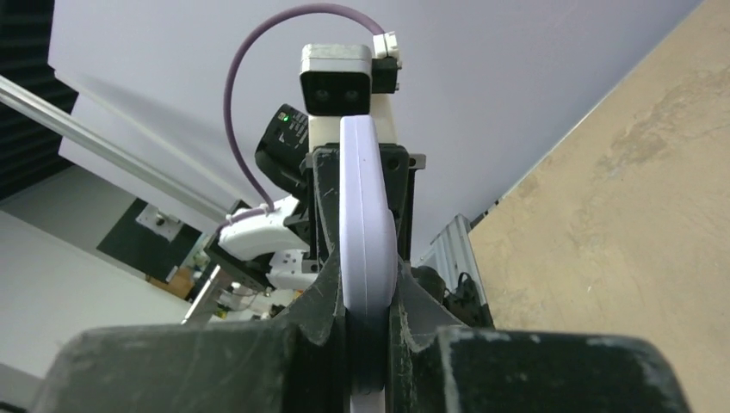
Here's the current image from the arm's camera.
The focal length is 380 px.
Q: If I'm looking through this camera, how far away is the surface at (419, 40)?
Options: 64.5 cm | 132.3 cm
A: 64.5 cm
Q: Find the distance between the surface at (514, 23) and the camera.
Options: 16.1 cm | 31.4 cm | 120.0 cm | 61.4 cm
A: 61.4 cm
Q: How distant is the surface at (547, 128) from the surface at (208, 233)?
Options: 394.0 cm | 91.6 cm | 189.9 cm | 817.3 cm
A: 91.6 cm
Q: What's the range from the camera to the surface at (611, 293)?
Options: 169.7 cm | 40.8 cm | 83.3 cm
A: 40.8 cm
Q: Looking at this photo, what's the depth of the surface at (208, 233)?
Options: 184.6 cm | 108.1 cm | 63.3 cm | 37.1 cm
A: 108.1 cm
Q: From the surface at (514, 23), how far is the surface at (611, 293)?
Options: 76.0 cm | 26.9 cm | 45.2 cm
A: 45.2 cm
